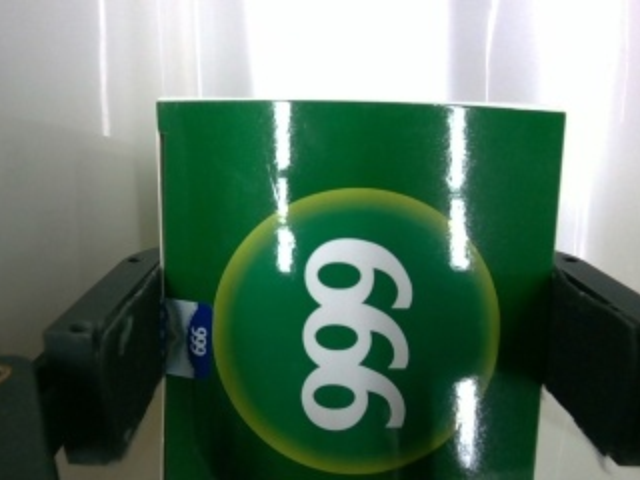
Q1. Not the pixel distance, the real one: how far is pixel [353, 393] from pixel [549, 281]? Report lengths in m. Just the number.
A1. 0.040

Q2. How far is pixel [319, 405] from me, looking through this camera? Report lengths in m. Just the number.
A2. 0.074

Q3. What's the camera depth reading for pixel [549, 281]? Report lengths in m. Just the number.
A3. 0.078

Q4. Along the camera's optical axis, how much farther is pixel [601, 91] than pixel [181, 279]? Report lengths in m. Just the number.
A4. 0.092

